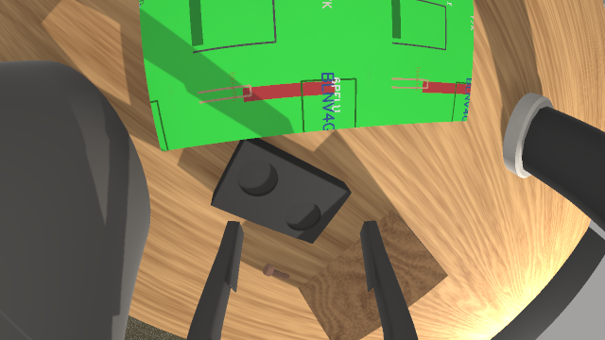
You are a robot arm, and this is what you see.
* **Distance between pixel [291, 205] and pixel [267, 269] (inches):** 2.6
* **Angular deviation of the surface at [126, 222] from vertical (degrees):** 5
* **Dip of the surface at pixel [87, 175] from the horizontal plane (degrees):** 85
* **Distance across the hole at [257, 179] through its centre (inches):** 0.9
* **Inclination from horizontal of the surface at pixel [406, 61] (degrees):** 0
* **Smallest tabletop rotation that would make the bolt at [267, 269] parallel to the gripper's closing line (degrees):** 39
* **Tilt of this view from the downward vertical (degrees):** 28
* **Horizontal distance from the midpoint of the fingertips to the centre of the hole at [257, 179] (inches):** 1.1
